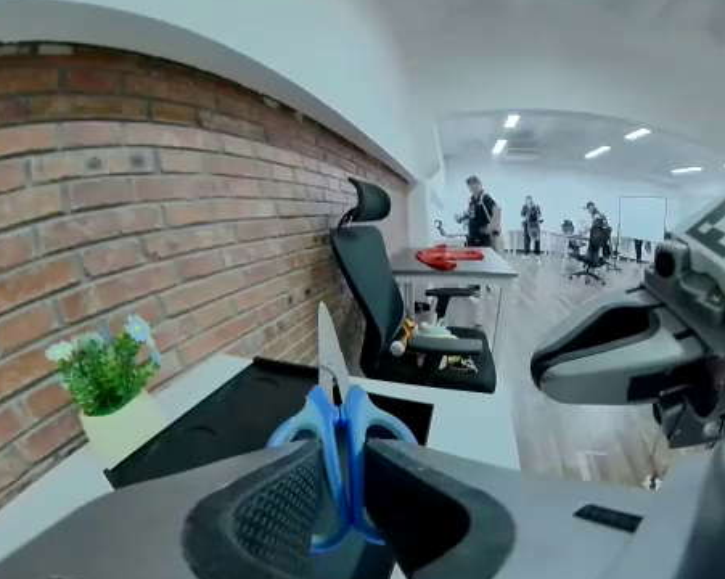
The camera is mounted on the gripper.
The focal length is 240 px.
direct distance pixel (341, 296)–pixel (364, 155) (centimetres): 93.3
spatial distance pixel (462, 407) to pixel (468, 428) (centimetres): 4.1
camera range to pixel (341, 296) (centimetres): 119.0
